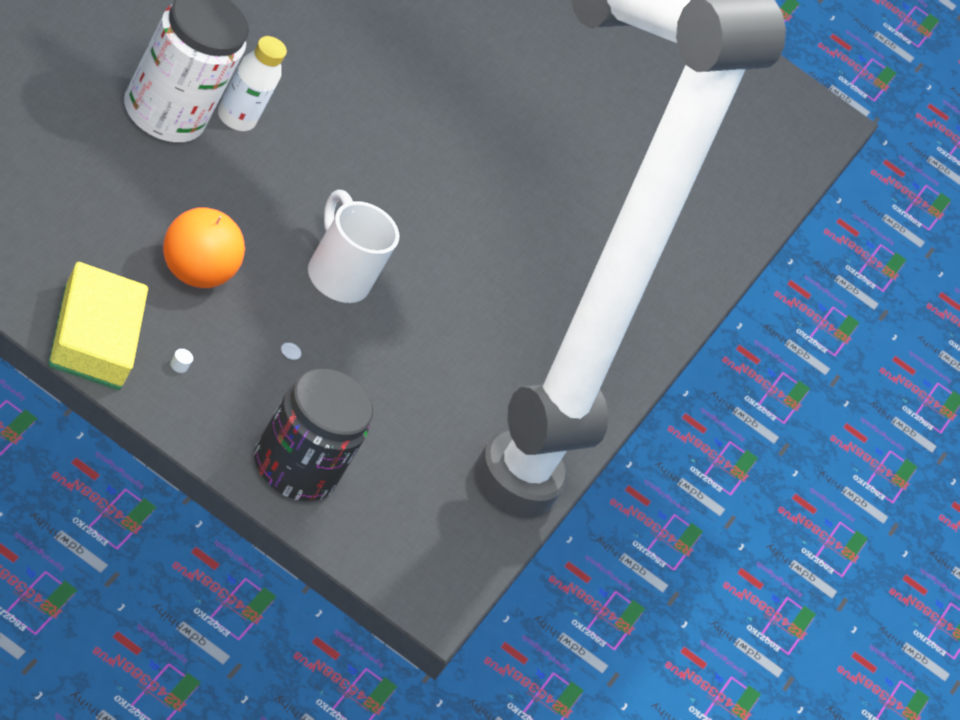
please estimate depth for the sponge at column 98, row 326
In meters, please. No need to be exact. Answer in JSON.
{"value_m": 3.6}
Roughly how far is the sponge at column 98, row 326 from the coin at column 290, row 351 in the actual scene? In meters, please. No need to be exact. Answer in JSON.
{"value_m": 0.2}
How far away does the coin at column 290, row 351 sit from the point where this was shot? In meters, please. No need to be exact. Answer in JSON.
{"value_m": 3.7}
Estimate depth: the surface at column 517, row 450. In meters, please. No need to be exact. Answer in JSON.
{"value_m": 3.7}
